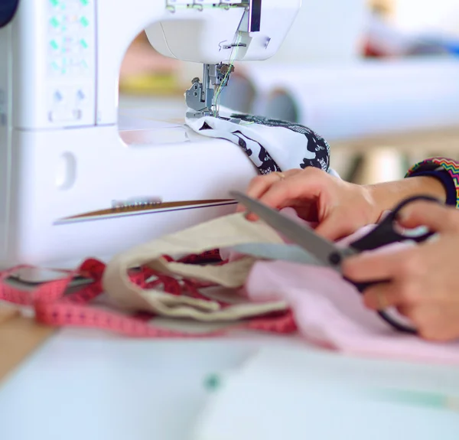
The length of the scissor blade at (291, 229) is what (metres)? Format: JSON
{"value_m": 0.095}

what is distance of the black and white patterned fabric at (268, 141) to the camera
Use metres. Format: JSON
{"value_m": 0.997}

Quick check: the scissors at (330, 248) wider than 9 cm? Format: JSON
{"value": false}

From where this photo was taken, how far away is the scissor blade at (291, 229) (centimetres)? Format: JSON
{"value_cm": 81.3}

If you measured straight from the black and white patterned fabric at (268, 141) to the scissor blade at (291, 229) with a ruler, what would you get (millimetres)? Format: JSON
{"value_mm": 200}

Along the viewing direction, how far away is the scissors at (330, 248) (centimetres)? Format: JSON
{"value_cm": 77.9}

